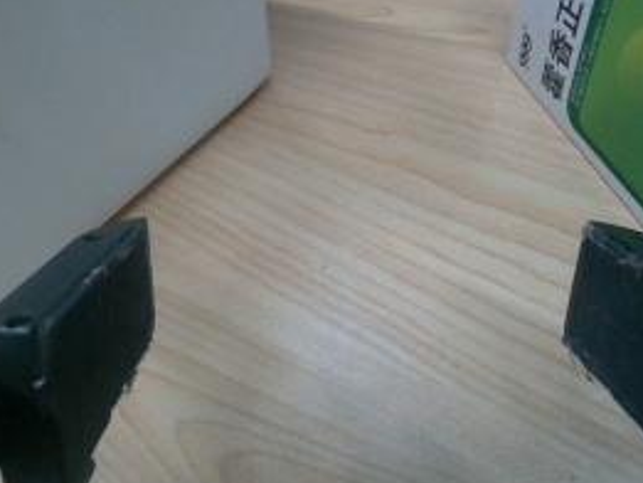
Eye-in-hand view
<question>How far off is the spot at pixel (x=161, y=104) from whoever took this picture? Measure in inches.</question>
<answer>7.0 in</answer>
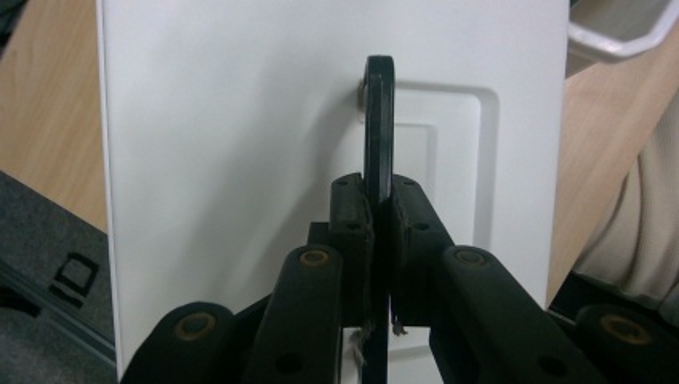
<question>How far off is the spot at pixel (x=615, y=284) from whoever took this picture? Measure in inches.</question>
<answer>15.1 in</answer>
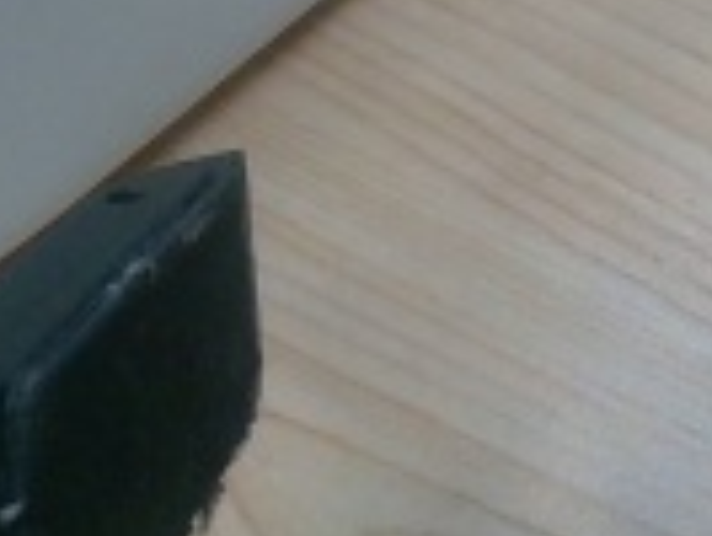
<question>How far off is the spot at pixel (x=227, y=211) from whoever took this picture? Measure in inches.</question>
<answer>3.6 in</answer>
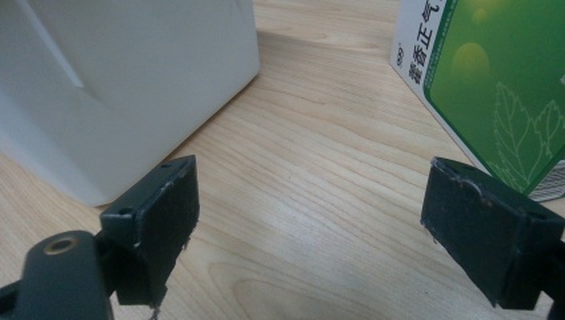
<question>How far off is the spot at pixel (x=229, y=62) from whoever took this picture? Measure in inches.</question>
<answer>7.5 in</answer>
